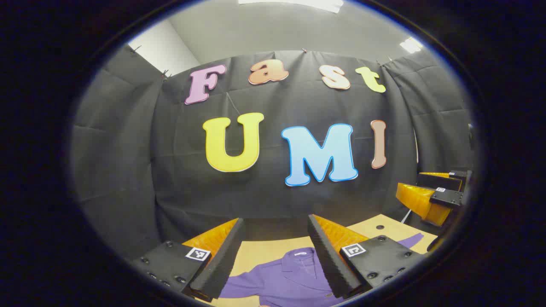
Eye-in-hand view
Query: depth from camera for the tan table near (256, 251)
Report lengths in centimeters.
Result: ~55 cm
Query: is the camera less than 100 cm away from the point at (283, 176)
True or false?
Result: true
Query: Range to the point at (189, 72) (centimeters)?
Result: ~76 cm
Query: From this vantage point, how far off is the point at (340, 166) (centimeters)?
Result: ~68 cm
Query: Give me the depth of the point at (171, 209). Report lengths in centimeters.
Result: ~67 cm
